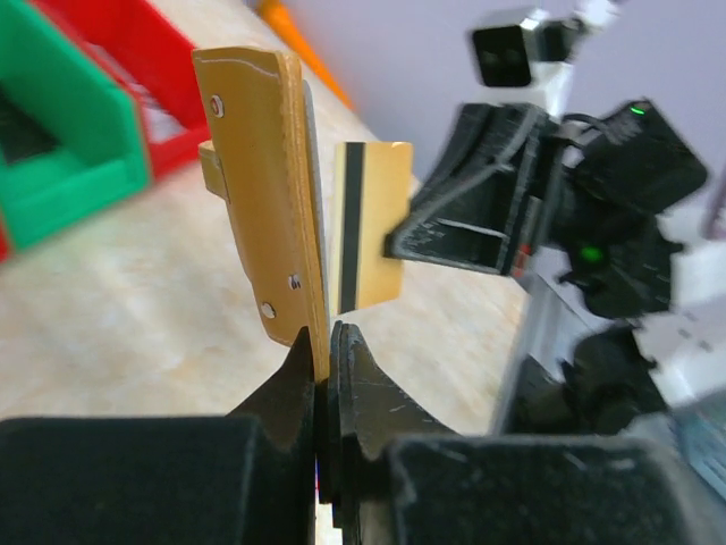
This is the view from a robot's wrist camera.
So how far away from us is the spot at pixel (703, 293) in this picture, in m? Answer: 0.377 metres
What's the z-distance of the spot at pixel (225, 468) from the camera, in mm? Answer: 31 millimetres
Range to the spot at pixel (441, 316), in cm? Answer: 58.2 centimetres
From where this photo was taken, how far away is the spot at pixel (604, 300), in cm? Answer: 37.3 centimetres
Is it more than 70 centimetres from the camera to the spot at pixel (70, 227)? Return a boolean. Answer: false
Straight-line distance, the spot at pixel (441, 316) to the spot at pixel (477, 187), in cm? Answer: 31.2 centimetres
